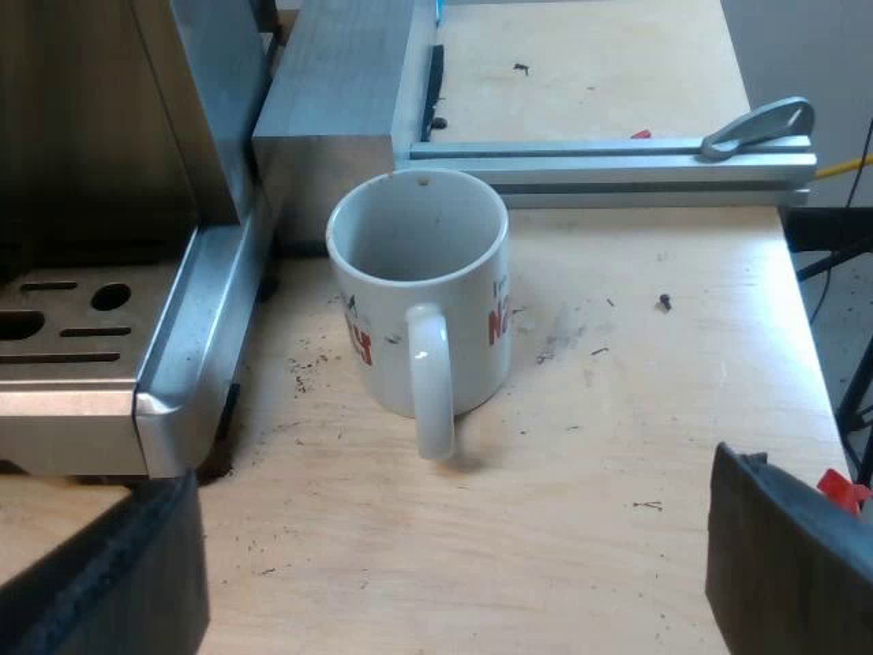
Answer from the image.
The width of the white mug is 78mm.
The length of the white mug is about 139mm.
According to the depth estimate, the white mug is 354mm from the camera.
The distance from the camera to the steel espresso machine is 386mm.
